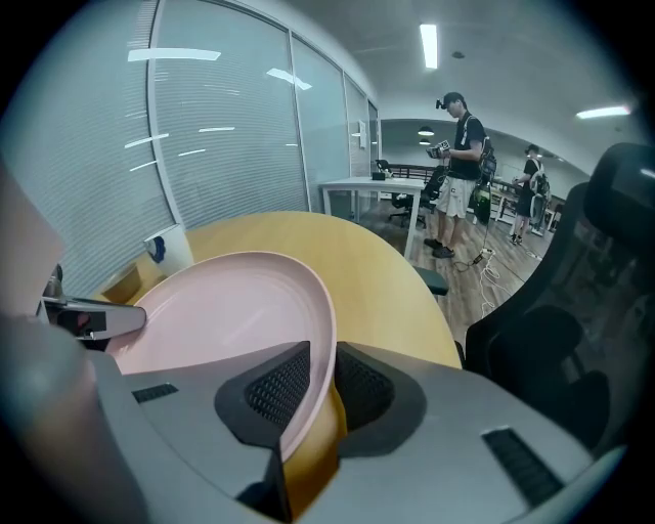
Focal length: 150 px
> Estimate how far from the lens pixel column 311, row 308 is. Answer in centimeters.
about 13.7 cm
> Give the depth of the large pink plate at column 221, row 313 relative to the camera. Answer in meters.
about 0.150 m
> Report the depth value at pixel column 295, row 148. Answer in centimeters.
about 110.6 cm
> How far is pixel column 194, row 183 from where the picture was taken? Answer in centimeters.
about 61.0 cm
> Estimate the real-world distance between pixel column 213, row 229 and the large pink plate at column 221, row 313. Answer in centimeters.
about 49.8 cm
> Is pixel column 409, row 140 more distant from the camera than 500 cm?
no
